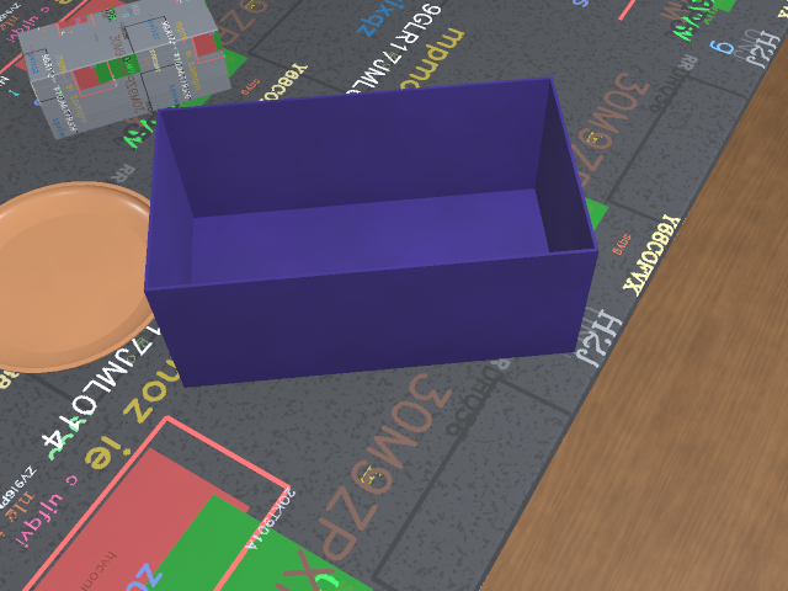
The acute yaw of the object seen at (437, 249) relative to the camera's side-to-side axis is 5°.
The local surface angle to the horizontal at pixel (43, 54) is 0°.
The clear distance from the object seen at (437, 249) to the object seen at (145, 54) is 0.12 meters.
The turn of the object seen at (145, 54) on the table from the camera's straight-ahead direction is 70°.
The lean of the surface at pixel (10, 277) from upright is 90°.
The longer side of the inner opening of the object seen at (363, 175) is 0.25 meters.
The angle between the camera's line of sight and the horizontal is 55°.
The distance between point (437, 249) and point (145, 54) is 0.27 meters.
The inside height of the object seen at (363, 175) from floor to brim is 0.11 meters.
